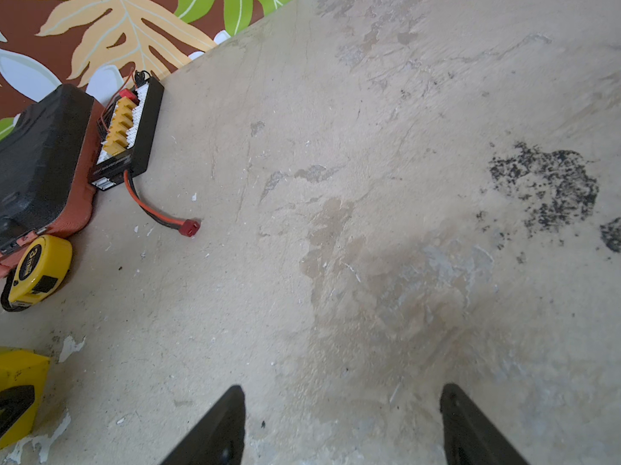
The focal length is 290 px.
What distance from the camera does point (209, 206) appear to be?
27.1 cm

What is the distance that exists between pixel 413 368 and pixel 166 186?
28.3 cm

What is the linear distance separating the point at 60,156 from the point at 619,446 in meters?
0.48

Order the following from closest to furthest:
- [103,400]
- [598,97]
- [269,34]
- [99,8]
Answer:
1. [598,97]
2. [103,400]
3. [269,34]
4. [99,8]

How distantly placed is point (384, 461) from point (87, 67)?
56.7 centimetres

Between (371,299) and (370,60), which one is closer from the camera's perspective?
(371,299)

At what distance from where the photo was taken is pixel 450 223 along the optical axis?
0.547 ft

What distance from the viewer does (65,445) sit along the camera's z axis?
0.766ft

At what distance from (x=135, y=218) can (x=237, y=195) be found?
0.421 feet

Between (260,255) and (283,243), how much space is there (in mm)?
21

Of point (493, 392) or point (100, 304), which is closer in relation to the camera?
point (493, 392)

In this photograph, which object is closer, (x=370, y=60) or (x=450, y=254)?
(x=450, y=254)

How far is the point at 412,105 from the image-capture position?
21.6cm

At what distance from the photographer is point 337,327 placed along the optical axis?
17.4 centimetres

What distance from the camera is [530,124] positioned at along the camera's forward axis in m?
0.17

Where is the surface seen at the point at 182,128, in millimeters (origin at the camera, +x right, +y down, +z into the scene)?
(-142, -111, 347)

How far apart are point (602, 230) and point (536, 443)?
10.1 cm

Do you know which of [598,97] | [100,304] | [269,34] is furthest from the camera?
[269,34]

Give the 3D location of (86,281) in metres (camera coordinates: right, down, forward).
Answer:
(-0.215, 0.046, 0.306)

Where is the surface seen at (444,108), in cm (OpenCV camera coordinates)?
(9.8, -8.4, 20.1)

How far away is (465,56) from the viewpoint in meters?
0.21

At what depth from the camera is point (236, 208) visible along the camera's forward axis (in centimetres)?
25.5

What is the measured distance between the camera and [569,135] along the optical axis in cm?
15.5
